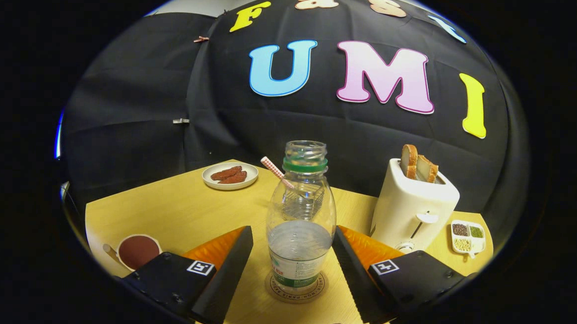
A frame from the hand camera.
Which is the more faraway one, the point at x=417, y=139 or the point at x=305, y=230? I think the point at x=417, y=139.
For this image, determine the depth of the point at x=316, y=74. A rough figure will do. About 500 mm.
Depth reading at the point at x=363, y=215? A rough figure will do. 344 mm, roughly.
Please tell me the depth of the point at x=172, y=133 as seen from the camera. A rough figure will do. 824 mm.
Which is further into the scene, the point at x=383, y=101 or the point at x=234, y=102? The more distant is the point at x=234, y=102.
Straight-line distance, the point at x=417, y=139 to the point at x=316, y=74? A rough figure will do. Estimated: 435 mm.
